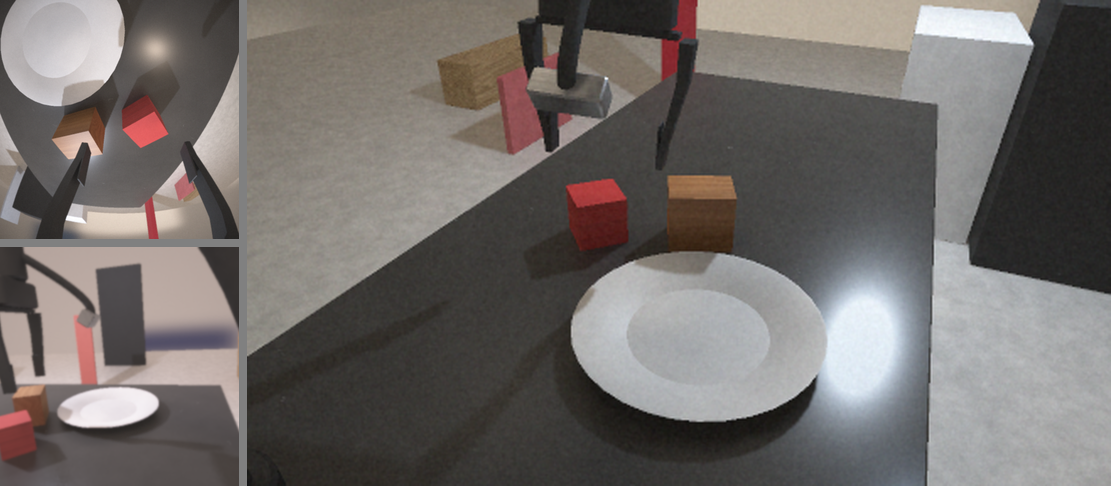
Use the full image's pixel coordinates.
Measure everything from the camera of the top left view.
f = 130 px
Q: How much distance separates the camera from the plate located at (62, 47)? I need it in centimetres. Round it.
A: Close to 16 cm.
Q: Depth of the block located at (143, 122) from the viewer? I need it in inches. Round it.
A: Approximately 7 in.
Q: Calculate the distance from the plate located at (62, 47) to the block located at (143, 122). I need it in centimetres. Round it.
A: roughly 17 cm
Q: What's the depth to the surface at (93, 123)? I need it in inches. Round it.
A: About 8 in.
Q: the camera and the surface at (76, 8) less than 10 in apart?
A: yes
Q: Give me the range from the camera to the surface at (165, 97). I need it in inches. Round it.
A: About 9 in.
